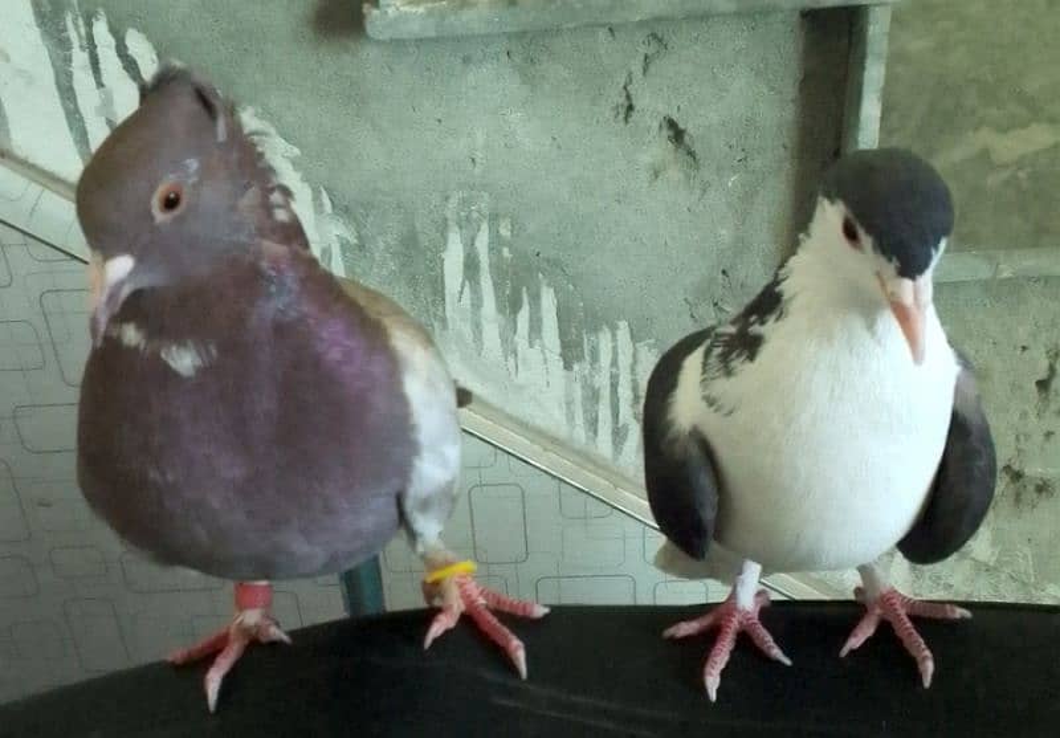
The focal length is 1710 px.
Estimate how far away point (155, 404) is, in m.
0.629
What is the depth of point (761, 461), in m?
0.645
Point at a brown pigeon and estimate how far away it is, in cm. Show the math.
Pixel: (252, 383)
Edge pixels: (119, 129), (522, 675)
Size in pixels = sqrt((522 - 119)**2 + (675 - 129)**2) = 679 px
Actual size ~ 25.4 cm
Depth = focal length * actual size / size in pixels = 1710 * 25.4 / 679 = 64.0 cm
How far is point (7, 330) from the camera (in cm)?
93.3
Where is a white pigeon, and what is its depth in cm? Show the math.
Pixel: (826, 419)
Edge pixels: (714, 697), (909, 153)
Size in pixels = sqrt((909 - 714)**2 + (697 - 153)**2) = 578 px
Actual size ~ 21.7 cm
Depth = focal length * actual size / size in pixels = 1710 * 21.7 / 578 = 64.2 cm
